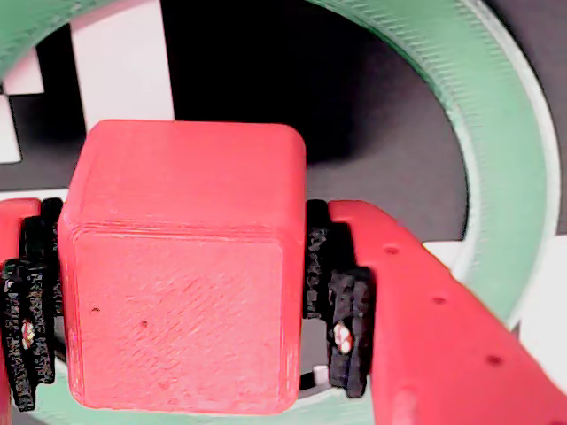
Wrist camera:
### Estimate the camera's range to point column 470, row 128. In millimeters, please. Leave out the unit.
61

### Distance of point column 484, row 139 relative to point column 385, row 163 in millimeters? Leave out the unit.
11

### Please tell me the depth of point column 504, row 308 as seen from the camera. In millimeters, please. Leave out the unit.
70

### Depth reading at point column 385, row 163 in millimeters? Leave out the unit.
63

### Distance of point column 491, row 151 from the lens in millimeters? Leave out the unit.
62

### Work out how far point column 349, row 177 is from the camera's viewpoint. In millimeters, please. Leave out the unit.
64

